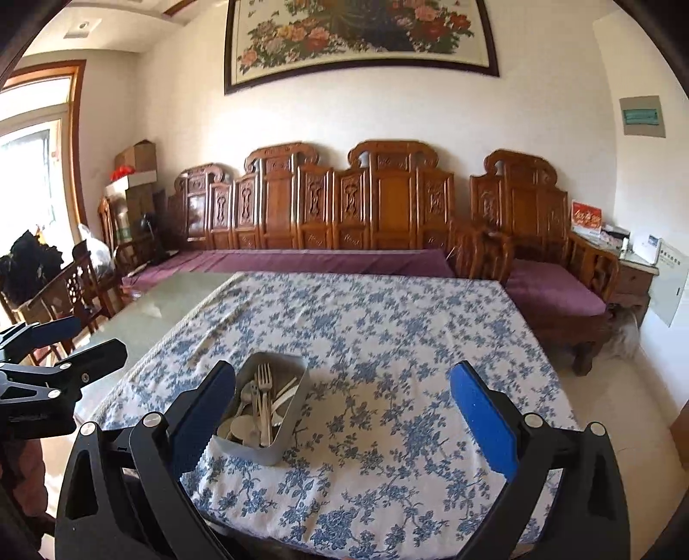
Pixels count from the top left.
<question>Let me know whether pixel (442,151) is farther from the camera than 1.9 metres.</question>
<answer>no</answer>
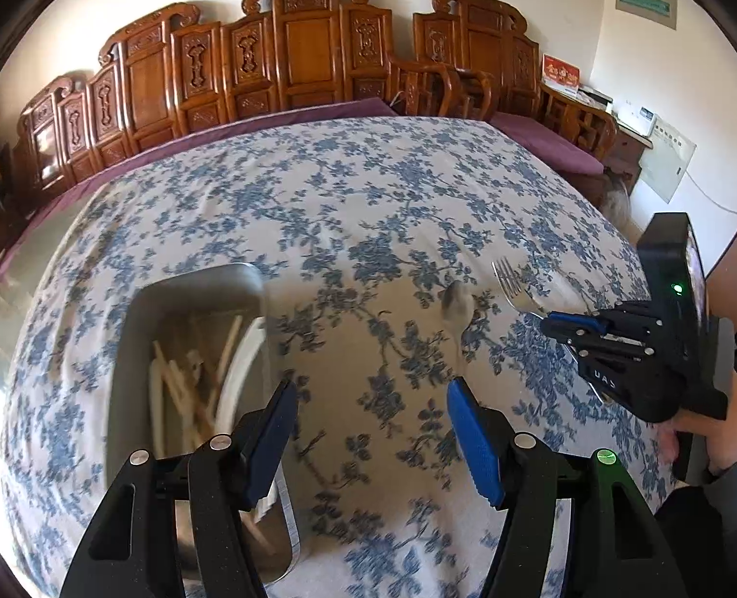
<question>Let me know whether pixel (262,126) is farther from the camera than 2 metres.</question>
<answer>no</answer>
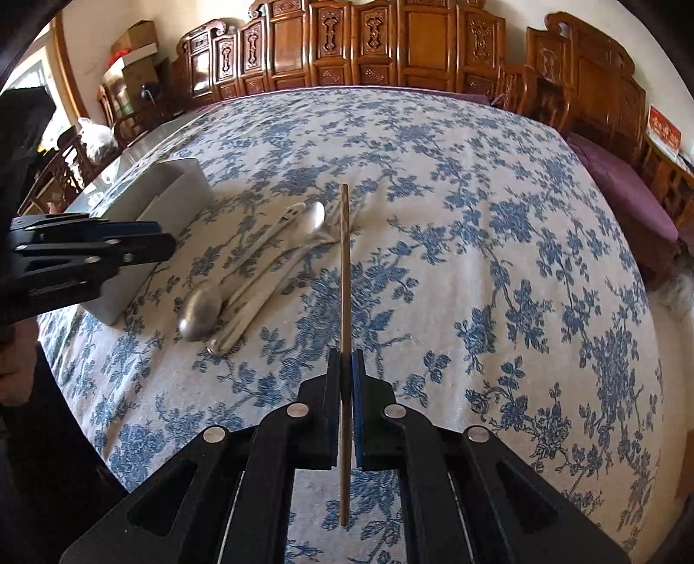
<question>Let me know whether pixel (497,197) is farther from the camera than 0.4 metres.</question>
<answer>no</answer>
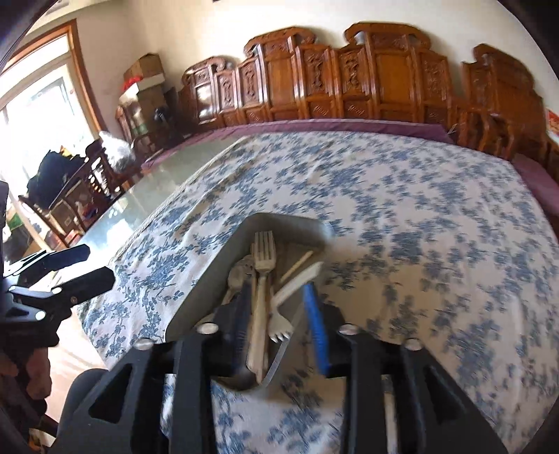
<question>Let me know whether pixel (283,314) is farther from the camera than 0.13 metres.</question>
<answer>yes</answer>
